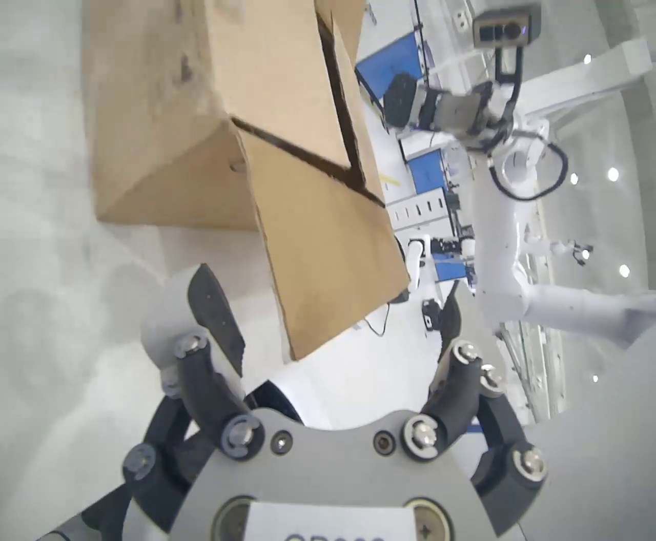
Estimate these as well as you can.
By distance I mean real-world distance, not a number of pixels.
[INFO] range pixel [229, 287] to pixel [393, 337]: 2507 mm.
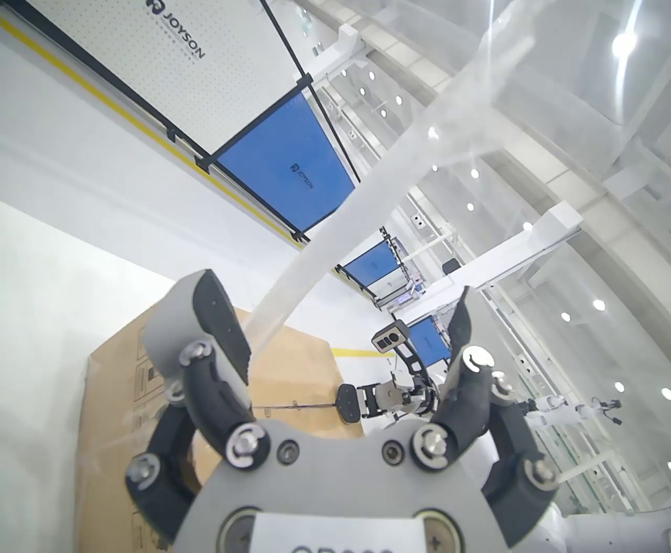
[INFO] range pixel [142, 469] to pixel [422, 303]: 5906 mm.
